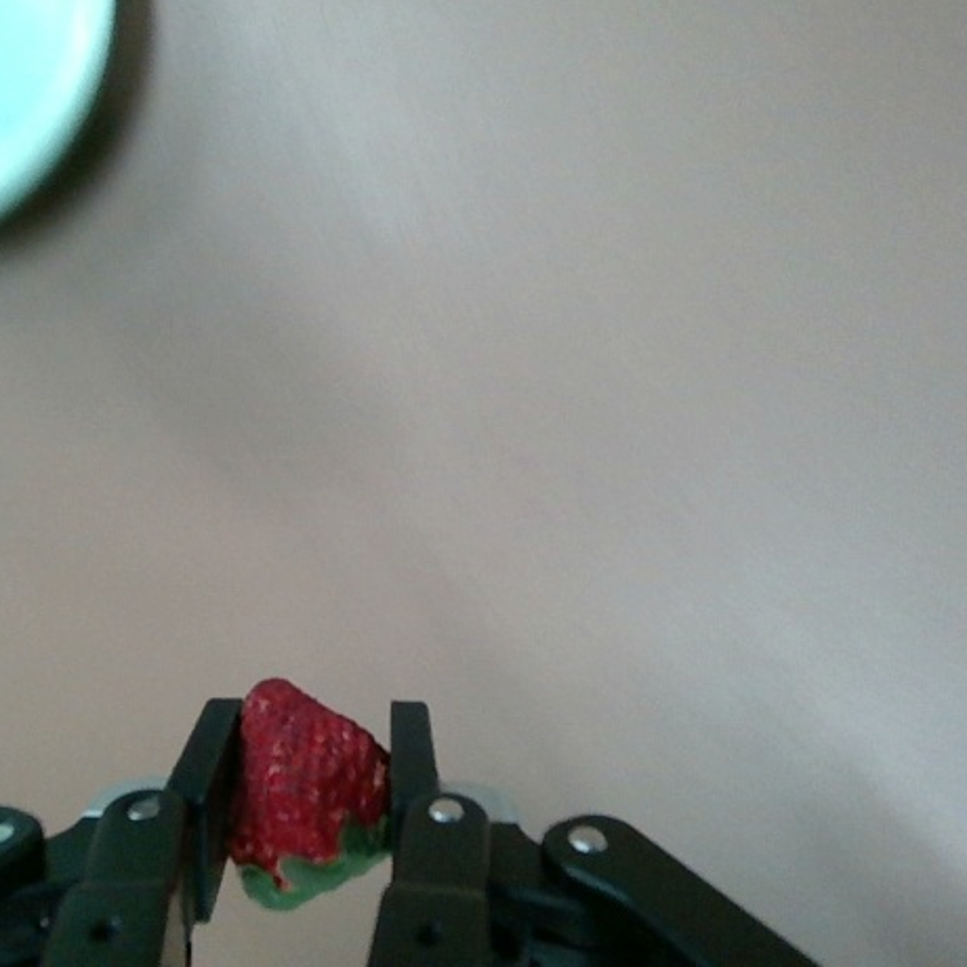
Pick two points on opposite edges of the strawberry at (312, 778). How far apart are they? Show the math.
Actual size ~ 3.1 cm
Edge pixels: (308, 897), (316, 700)
Size in pixels = sqrt((316 - 308)**2 + (897 - 700)**2) = 197 px
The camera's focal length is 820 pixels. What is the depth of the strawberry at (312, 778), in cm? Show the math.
Depth = focal length * actual size / size in pixels = 820 * 3.1 / 197 = 12.9 cm
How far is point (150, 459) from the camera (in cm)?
33.9
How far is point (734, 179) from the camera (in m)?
0.29
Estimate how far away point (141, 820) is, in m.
0.12
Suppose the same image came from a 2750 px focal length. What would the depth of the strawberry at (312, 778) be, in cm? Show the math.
Depth = focal length * actual size / size in pixels = 2750 * 3.1 / 197 = 43.3 cm
